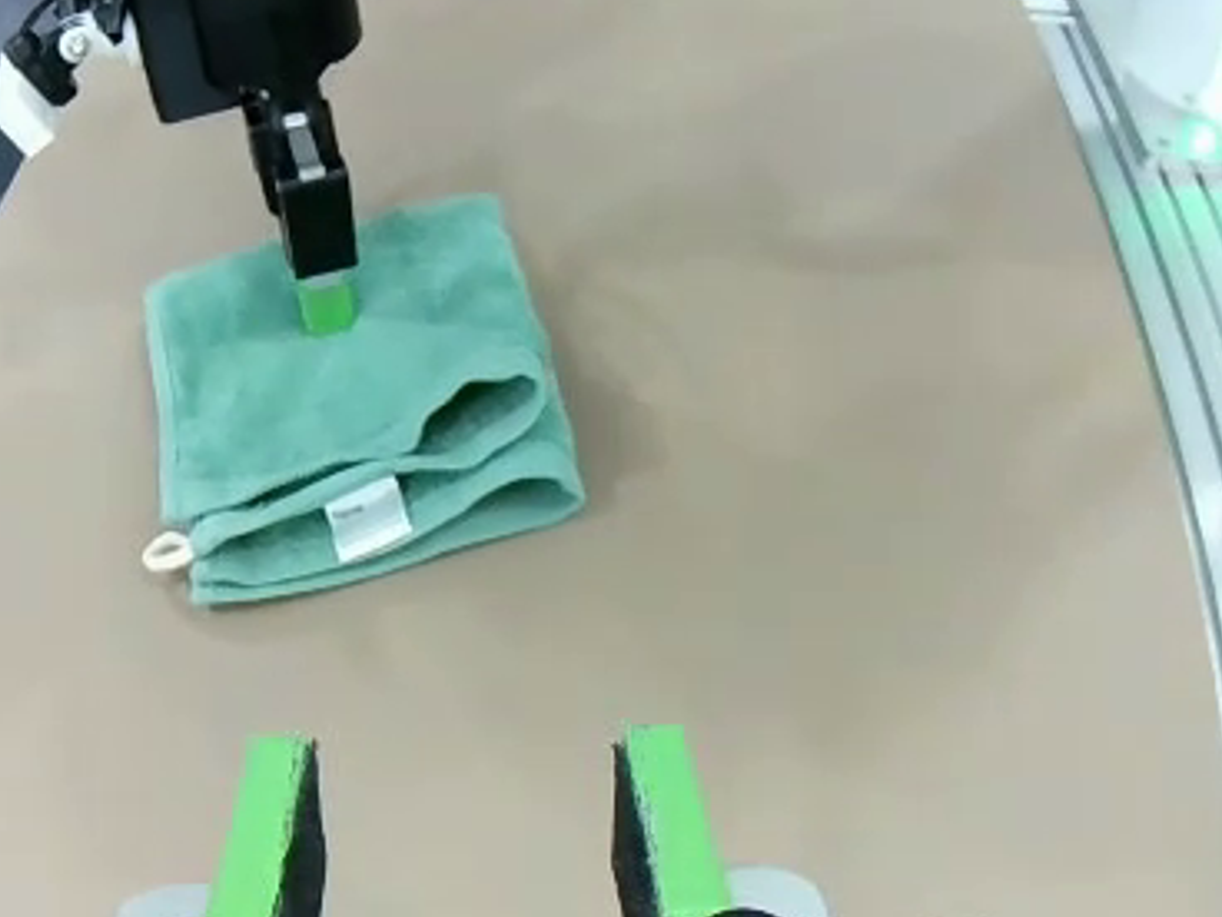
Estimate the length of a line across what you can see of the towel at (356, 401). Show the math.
Real size ≈ 17.1 cm
Edges: (157, 454), (549, 351)
Size in pixels = √((549 - 157)² + (454 - 351)²) = 405 px
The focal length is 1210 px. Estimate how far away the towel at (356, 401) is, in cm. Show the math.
Depth = focal length · real size / size in pixels = 1210 · 17.1 / 405 = 51.1 cm
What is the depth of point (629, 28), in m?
0.663
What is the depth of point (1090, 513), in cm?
44.3
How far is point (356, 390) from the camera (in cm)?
49.3
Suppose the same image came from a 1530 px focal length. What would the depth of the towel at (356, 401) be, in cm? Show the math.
Depth = focal length · real size / size in pixels = 1530 · 17.1 / 405 = 64.6 cm
